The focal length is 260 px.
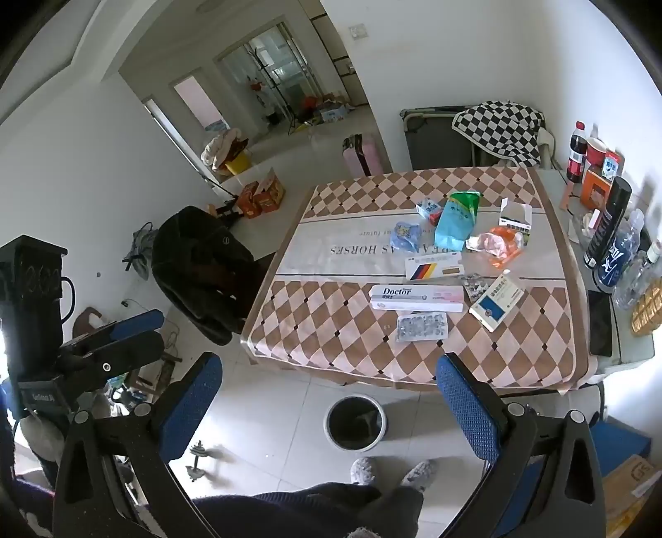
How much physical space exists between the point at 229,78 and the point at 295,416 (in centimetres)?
530.1

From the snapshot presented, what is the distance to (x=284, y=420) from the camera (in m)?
1.260

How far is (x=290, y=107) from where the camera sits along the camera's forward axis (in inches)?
148.15

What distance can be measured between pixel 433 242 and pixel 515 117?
97.4 centimetres

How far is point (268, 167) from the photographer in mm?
3209

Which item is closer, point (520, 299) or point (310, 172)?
point (520, 299)

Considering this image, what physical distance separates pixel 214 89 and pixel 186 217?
4057 millimetres

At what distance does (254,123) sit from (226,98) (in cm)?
80.8

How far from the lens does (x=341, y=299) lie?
66.5 centimetres

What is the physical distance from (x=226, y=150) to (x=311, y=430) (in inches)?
144.01

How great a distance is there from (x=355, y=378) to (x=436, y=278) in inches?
12.31

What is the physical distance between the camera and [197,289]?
1.062m

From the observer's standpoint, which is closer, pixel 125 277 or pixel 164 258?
pixel 164 258

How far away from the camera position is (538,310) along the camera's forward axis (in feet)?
1.390

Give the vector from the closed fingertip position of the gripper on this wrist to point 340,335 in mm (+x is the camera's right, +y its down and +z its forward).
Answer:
(28, 91, 476)

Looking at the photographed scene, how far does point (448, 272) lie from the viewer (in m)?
0.570

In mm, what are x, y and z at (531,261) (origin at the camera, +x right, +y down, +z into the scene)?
(504, -50, 485)

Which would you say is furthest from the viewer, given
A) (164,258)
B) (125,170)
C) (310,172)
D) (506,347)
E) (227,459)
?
(310,172)

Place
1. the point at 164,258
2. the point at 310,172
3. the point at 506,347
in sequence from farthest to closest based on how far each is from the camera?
the point at 310,172, the point at 164,258, the point at 506,347

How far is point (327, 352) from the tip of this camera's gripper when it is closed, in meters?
0.483

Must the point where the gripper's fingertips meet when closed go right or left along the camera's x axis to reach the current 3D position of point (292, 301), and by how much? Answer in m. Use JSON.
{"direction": "left", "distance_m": 0.104}

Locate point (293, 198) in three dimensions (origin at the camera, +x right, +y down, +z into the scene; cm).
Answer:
(-34.6, -82.3, 244.7)

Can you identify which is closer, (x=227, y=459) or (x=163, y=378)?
(x=227, y=459)

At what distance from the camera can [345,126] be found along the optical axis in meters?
3.118

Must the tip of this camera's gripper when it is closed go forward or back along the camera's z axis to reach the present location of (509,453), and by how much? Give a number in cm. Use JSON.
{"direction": "back", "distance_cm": 8.4}

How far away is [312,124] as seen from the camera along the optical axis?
3.590 metres

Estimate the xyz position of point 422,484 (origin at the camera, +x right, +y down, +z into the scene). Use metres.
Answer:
(0.407, 0.875, 0.789)
